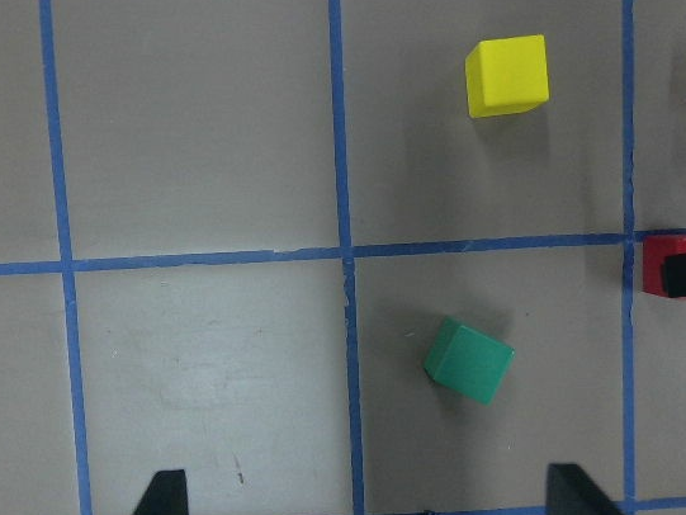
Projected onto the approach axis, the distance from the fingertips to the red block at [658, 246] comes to 0.331 metres.
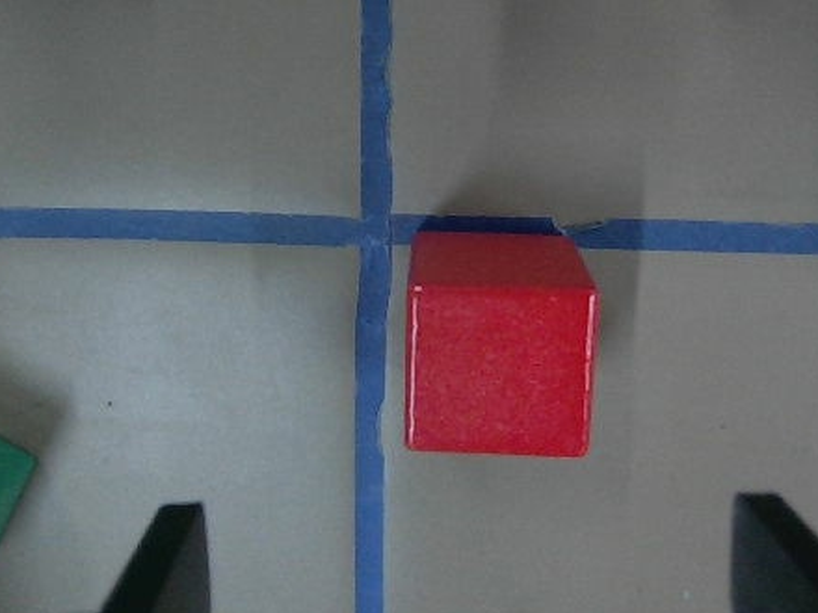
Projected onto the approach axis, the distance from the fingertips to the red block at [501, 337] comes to 0.064 metres.
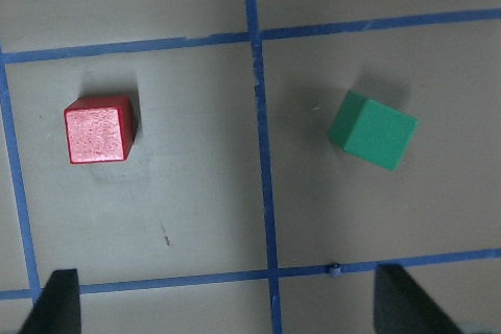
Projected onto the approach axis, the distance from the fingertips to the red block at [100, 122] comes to 0.249 metres.
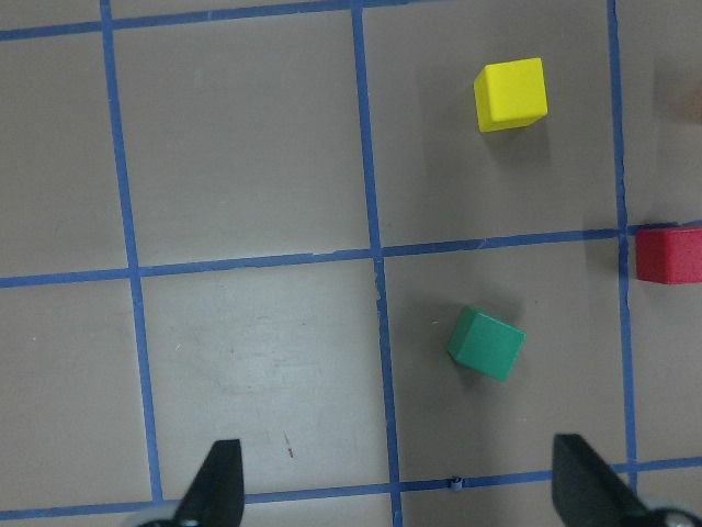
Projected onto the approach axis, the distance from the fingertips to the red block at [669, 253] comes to 0.297 metres.
